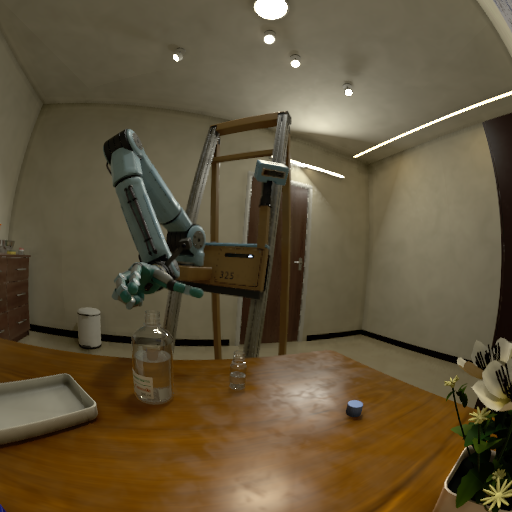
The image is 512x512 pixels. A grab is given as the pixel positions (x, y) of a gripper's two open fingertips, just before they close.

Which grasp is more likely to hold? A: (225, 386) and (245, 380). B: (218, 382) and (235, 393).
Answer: A

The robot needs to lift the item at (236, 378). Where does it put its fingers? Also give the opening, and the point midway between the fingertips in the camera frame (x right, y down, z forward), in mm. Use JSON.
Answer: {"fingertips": [[222, 383], [251, 385]], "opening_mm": 50, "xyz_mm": [-32, 221, 386]}

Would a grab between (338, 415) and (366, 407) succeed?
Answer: Yes

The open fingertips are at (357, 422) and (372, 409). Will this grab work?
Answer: No

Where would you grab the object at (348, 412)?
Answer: [[339, 409], [367, 413]]

